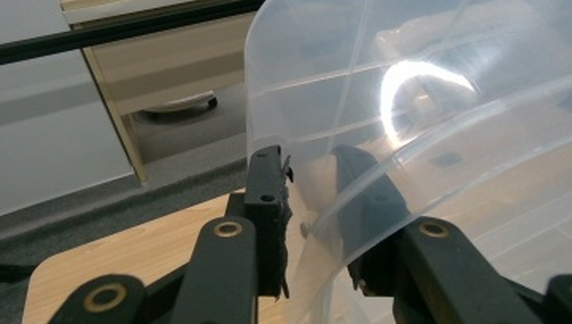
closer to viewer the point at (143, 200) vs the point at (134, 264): the point at (134, 264)
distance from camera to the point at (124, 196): 1.41m
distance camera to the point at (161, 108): 1.83m
